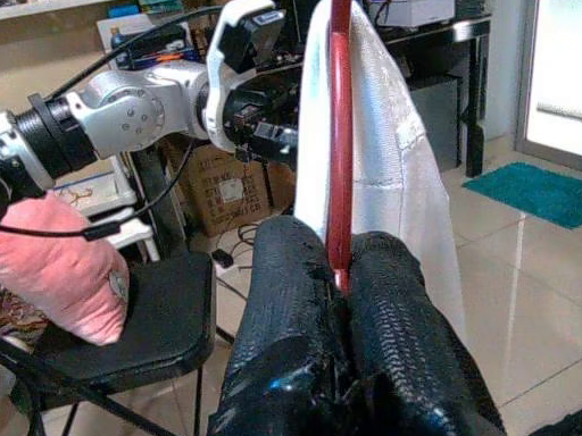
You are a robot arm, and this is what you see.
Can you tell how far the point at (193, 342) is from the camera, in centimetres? about 86.3 centimetres
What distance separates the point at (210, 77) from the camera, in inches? about 14.2 inches
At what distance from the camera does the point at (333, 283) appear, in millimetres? about 73 millimetres
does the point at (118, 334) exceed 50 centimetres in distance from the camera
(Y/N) Y
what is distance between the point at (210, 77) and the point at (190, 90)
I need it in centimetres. about 3.0 centimetres
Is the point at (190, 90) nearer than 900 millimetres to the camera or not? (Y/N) Y
